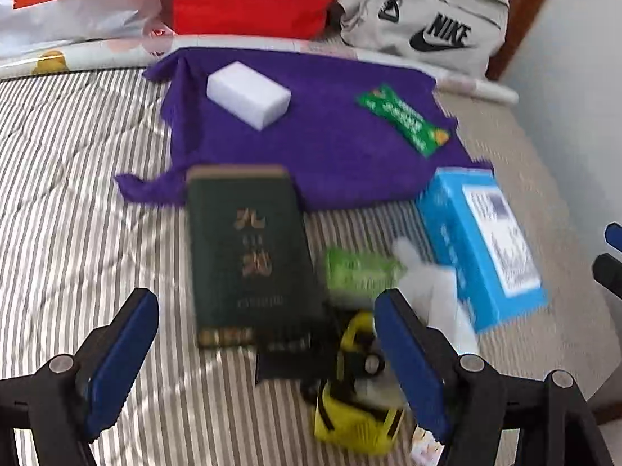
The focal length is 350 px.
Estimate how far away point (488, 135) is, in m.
0.48
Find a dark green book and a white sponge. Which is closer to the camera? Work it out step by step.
Dark green book: at (256, 290), depth ≈ 20.2 cm
White sponge: at (237, 87), depth ≈ 35.1 cm
Comparison: 20.2 < 35.1
Closer: dark green book
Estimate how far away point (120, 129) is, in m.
0.34
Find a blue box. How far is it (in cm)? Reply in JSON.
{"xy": [471, 227], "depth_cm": 27.2}
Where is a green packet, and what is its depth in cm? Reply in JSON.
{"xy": [384, 102], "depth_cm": 42.5}
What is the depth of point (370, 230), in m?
0.32
